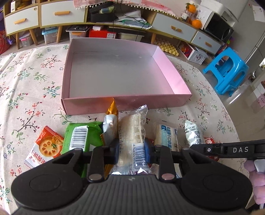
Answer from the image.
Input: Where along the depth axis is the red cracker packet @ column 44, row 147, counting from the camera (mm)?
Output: 140 mm
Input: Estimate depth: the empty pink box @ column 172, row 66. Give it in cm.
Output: 29 cm
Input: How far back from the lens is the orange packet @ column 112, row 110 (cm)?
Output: 16 cm
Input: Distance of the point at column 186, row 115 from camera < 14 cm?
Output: no
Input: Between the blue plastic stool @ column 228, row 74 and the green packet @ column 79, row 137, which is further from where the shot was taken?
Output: the blue plastic stool
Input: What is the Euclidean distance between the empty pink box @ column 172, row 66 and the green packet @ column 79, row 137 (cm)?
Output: 28 cm
